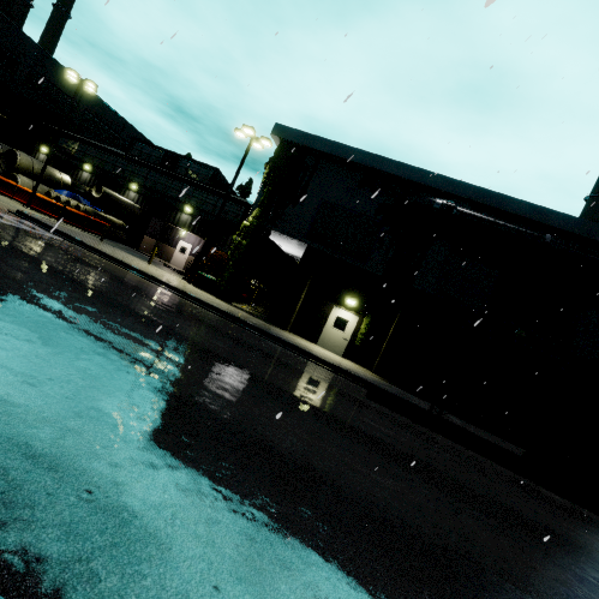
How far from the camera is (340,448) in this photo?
7.35 metres

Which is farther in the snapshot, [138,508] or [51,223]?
[51,223]

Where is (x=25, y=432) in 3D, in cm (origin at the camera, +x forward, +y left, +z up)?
(348, 263, -128)

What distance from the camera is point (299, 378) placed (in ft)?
39.0

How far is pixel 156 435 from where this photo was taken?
4.60 m

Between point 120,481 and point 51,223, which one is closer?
point 120,481

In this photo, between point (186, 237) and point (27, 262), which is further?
point (186, 237)

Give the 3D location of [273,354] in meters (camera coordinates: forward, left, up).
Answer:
(13.92, 1.01, -2.00)

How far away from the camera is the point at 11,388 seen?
4057mm

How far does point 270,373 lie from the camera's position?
10.7m

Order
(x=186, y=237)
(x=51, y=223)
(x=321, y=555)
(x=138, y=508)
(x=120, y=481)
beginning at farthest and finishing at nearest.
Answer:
(x=186, y=237), (x=51, y=223), (x=321, y=555), (x=120, y=481), (x=138, y=508)

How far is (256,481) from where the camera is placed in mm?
4674

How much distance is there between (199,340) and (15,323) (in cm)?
528

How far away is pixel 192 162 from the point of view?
3737cm

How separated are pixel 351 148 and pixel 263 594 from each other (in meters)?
21.0

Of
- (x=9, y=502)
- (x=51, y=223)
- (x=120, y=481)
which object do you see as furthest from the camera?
(x=51, y=223)

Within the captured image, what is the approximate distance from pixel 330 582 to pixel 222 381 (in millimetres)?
4887

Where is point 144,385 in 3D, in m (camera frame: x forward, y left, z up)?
(5.86, 2.45, -1.36)

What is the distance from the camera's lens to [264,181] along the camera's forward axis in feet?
73.2

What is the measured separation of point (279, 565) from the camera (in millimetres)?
3456

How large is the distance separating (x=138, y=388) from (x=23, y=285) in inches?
185

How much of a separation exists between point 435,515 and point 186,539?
460 cm

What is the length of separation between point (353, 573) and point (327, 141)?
20.8 m
